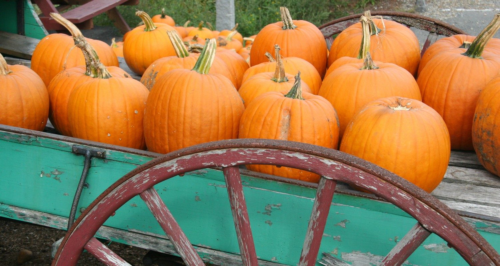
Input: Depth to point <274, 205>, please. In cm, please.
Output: 157.7 cm.
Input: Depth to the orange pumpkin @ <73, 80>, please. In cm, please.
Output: 198.5 cm.
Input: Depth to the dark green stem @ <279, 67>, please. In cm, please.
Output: 189.5 cm.
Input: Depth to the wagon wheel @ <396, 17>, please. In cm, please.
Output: 253.8 cm.
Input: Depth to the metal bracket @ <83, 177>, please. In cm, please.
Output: 165.9 cm.
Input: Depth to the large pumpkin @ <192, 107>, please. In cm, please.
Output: 173.8 cm.
